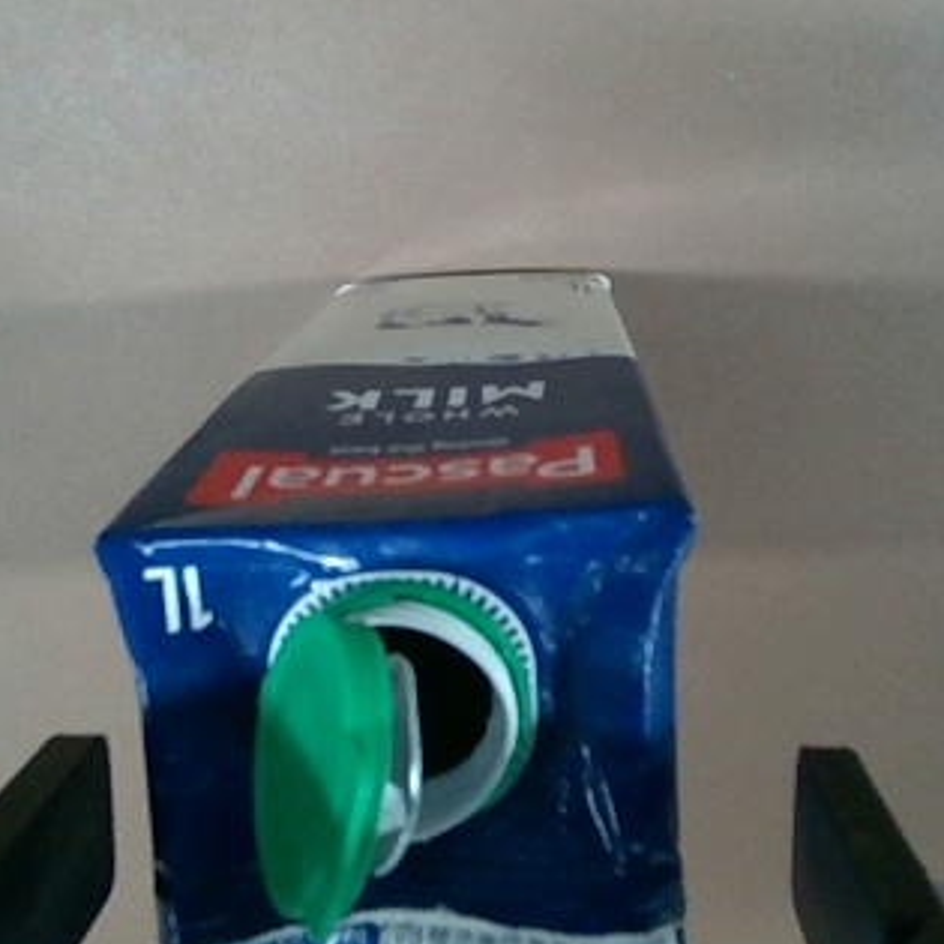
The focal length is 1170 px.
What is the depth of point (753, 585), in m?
0.339
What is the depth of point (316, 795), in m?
0.118
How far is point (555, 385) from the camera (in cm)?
19.0
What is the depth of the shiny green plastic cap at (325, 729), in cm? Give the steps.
Physical size: about 3.2 cm
Edges: (325, 615), (325, 936)
Apparent size = 936 - 615 = 321 px
Distance = focal length * physical size / apparent size = 1170 * 3.2 / 321 = 11.7 cm
